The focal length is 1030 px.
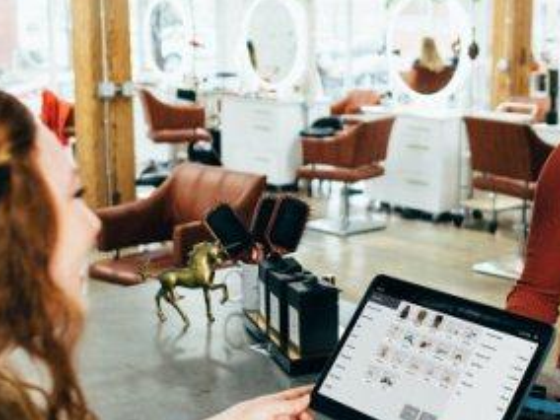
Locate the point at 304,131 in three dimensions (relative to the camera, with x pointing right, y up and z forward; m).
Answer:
(0.20, 0.62, 8.14)

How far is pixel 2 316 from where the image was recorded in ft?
2.99

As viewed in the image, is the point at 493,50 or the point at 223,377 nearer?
the point at 223,377

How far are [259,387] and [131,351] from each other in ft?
1.17

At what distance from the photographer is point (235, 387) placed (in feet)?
6.33

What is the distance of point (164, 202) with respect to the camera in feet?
16.5

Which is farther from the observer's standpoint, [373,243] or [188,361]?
[373,243]

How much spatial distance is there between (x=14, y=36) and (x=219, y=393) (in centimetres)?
1049

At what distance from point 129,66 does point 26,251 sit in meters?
6.31

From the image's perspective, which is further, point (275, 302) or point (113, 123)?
point (113, 123)

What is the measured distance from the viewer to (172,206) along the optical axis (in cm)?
500

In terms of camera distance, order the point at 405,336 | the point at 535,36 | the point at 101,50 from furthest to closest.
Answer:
the point at 535,36, the point at 101,50, the point at 405,336

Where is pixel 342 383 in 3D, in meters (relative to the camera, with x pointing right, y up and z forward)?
(0.09, -0.26, 1.56)

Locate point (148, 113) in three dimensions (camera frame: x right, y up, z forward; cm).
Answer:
(-119, 88, 965)

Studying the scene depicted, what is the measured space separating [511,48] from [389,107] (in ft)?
5.79

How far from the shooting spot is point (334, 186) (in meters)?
9.88

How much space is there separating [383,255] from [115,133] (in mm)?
1984

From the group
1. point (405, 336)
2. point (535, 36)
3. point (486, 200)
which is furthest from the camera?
point (535, 36)

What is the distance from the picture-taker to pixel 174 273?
93.2 inches

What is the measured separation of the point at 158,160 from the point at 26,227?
10131 mm

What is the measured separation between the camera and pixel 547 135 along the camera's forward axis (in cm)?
690

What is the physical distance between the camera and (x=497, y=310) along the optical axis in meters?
1.42

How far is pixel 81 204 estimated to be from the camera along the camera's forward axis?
1046mm
